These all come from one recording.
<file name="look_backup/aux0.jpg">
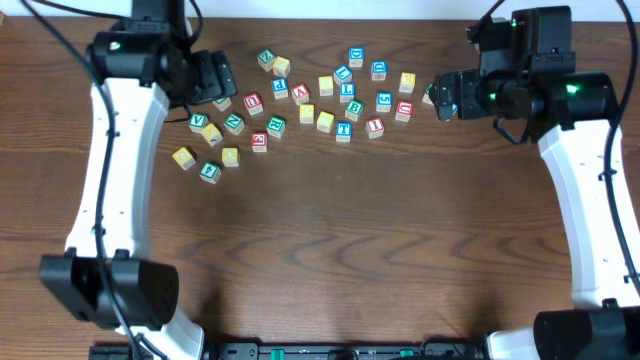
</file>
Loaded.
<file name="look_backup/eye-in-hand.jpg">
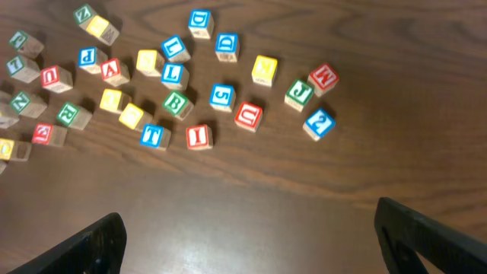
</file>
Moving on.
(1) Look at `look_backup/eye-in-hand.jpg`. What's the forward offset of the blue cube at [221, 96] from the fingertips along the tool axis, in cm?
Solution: 26.9
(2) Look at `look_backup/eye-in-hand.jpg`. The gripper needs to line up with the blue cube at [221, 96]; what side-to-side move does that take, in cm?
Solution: 3.0 to the left
